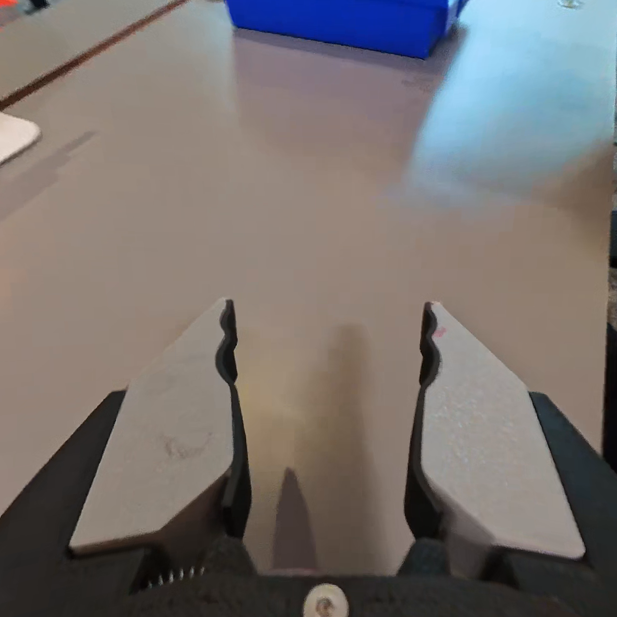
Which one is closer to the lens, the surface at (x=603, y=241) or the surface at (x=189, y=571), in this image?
The surface at (x=189, y=571).
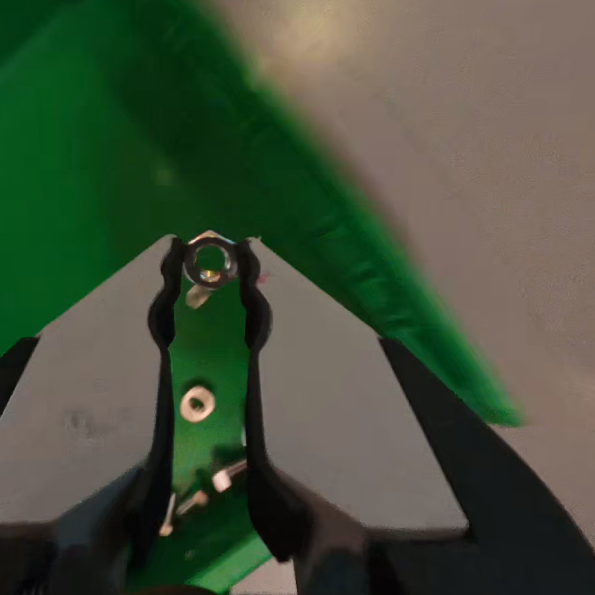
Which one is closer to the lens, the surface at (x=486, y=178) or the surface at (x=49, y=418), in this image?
The surface at (x=49, y=418).
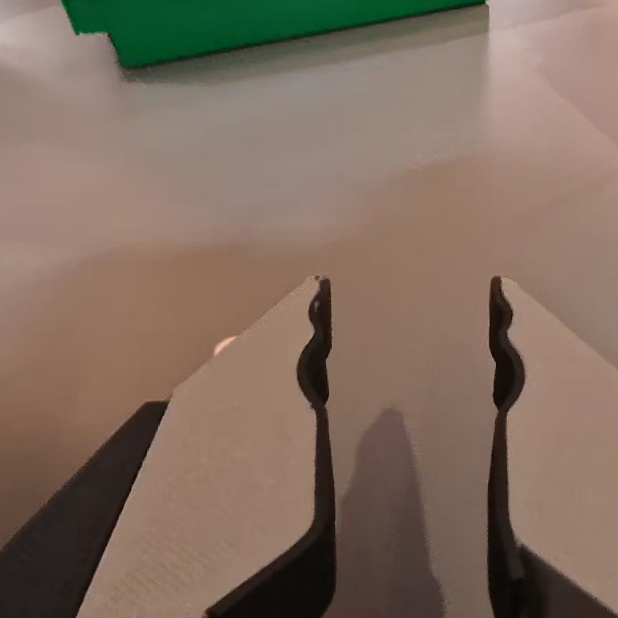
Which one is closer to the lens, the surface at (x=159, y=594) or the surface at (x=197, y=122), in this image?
The surface at (x=159, y=594).
